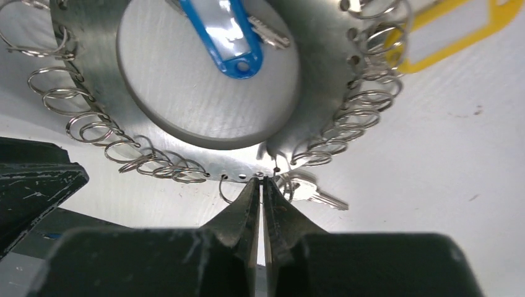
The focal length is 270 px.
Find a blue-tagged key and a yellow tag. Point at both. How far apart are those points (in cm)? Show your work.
Blue-tagged key: at (217, 17), depth: about 10.6 cm
Yellow tag: at (440, 21), depth: about 10.3 cm
Offset across the image: about 8.8 cm
Depth offset = 10.6 - 10.3 = 0.3 cm
Total distance = sqrt(offset across the image^2 + depth offset^2) = sqrt(8.8^2 + 0.3^2) = 8.8 cm
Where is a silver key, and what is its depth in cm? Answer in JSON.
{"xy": [272, 37], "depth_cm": 11.3}
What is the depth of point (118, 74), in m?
0.13
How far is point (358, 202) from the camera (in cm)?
18.2
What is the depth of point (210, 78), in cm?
12.7
